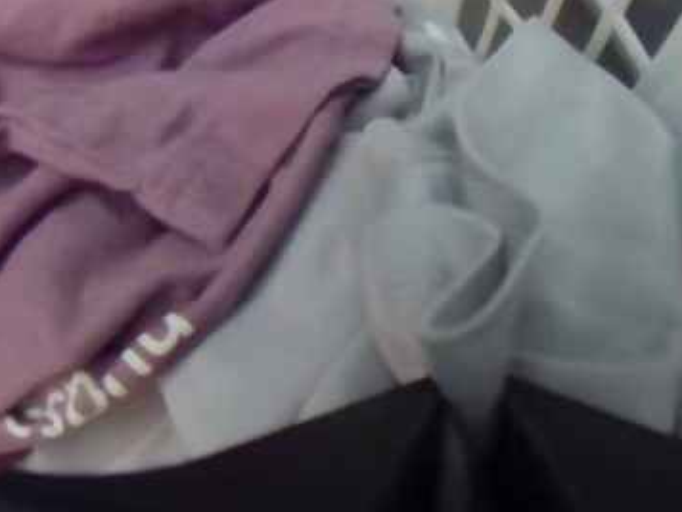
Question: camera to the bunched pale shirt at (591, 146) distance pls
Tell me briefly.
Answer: About 12.0 cm.

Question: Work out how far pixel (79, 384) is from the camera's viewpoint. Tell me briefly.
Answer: I'd estimate 15.4 cm.

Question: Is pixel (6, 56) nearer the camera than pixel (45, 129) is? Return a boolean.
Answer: False

